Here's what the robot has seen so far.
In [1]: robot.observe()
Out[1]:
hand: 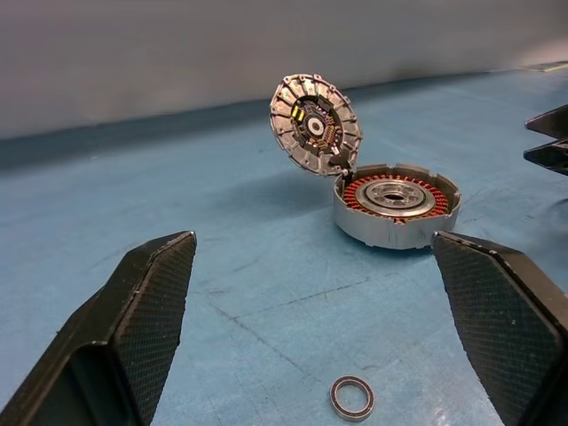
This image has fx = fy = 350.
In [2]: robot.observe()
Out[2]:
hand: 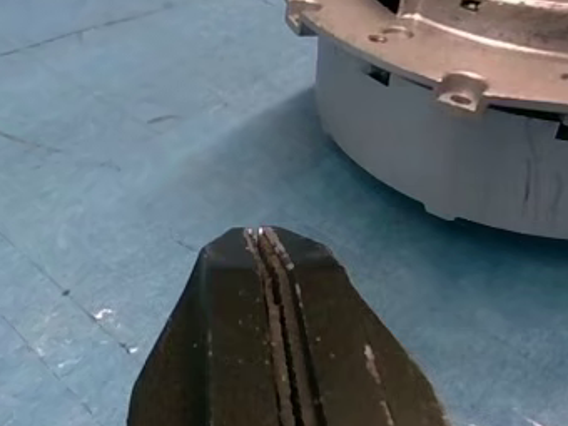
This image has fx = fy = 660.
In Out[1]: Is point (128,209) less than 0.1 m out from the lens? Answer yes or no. No
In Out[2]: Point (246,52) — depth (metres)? The camera is 0.194 m from point (246,52).
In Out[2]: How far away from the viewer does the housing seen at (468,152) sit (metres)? About 0.121 m from the camera.
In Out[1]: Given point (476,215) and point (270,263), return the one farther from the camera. The more distant is point (476,215).
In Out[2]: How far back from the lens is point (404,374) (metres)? Close to 0.070 m.
